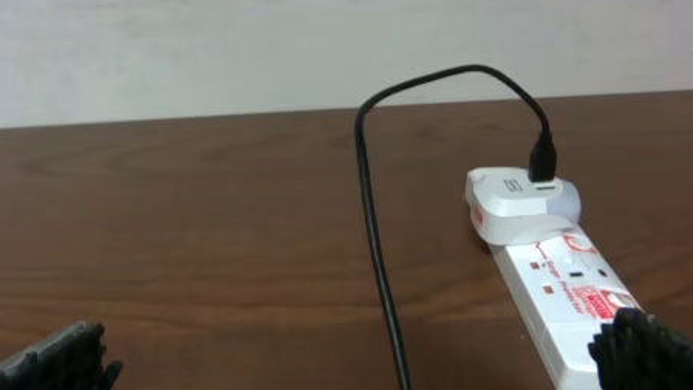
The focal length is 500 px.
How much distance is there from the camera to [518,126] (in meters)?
0.563

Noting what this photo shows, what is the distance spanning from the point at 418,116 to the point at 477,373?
1.188 ft

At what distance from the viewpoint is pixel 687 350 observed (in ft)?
0.250

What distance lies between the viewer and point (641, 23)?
590mm

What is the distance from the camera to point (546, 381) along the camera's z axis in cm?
28.5

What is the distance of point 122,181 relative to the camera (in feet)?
1.612

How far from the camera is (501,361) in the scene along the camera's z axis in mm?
297

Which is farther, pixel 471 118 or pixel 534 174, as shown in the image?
pixel 471 118

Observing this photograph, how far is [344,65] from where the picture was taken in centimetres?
59.4

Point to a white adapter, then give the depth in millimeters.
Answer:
(518, 200), 332 millimeters

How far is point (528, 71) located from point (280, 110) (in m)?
0.308

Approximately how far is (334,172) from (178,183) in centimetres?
15.3

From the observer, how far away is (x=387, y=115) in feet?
1.967

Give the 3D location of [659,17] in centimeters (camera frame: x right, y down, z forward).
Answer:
(37.0, -20.9, 58.7)

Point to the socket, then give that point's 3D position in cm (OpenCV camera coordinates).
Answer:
[563,299], at (13.0, 6.2, 30.3)

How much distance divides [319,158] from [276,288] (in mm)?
191

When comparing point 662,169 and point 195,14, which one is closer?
point 662,169

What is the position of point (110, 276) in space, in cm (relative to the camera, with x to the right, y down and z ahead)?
(-17.7, 6.1, 37.5)

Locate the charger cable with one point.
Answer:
(381, 262)
